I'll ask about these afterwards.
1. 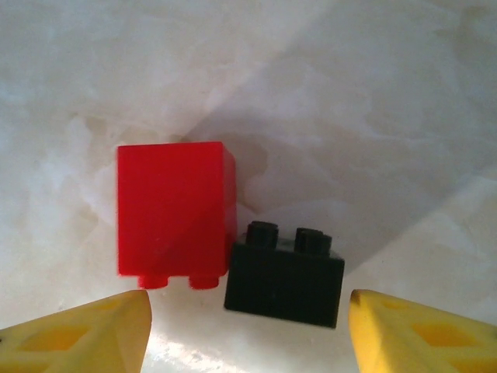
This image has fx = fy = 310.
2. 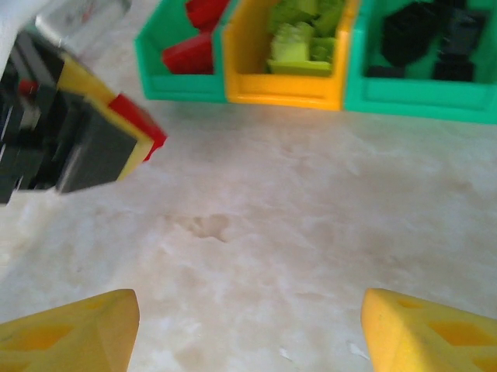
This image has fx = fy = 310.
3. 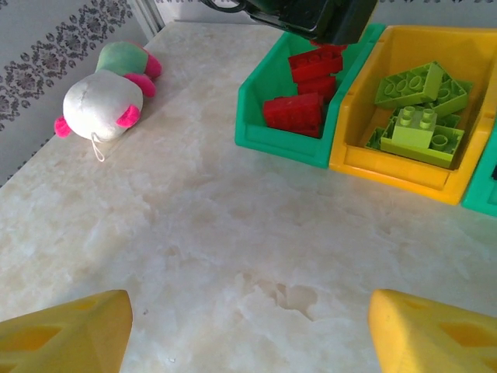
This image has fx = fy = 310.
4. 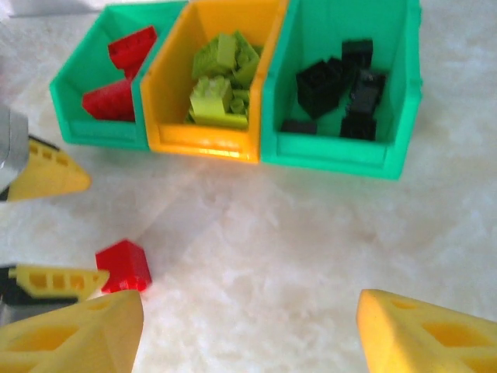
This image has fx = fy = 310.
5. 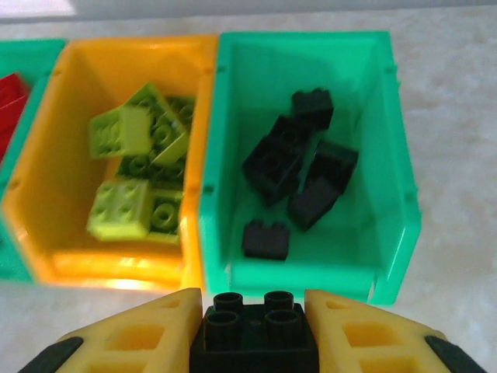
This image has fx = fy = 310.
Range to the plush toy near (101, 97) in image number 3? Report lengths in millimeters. Approx. 438 mm.
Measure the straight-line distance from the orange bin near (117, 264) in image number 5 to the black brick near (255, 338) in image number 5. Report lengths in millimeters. Approx. 153 mm.
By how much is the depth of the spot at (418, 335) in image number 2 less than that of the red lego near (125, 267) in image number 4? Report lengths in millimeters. 197 mm.
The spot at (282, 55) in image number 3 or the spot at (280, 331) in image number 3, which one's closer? The spot at (280, 331) in image number 3.
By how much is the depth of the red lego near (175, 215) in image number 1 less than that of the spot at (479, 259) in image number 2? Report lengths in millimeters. 131 mm.
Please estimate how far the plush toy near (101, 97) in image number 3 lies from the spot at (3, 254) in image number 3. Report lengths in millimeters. Approx. 255 mm.
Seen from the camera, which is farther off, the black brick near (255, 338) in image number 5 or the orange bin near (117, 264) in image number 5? The orange bin.
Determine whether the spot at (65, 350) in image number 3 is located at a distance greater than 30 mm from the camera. Yes.
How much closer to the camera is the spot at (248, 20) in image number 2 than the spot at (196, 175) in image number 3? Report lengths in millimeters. 88 mm.
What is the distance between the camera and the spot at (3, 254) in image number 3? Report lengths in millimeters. Approx. 413 mm.
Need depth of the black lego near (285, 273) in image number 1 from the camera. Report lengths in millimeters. Approx. 85 mm.
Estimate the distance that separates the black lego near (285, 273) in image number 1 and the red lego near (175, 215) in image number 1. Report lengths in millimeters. Approx. 35 mm.
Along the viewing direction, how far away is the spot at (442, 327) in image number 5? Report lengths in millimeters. Approx. 212 mm.
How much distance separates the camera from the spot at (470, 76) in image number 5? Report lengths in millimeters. Approx. 284 mm.
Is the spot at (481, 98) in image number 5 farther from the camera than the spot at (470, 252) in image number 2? Yes.
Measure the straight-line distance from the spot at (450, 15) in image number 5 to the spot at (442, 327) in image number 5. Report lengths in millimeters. Approx. 303 mm.
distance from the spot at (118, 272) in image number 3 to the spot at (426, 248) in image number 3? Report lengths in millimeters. Approx. 322 mm.
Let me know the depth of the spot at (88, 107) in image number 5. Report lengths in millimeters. Approx. 246 mm.
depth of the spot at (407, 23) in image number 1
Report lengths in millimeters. Approx. 116 mm.
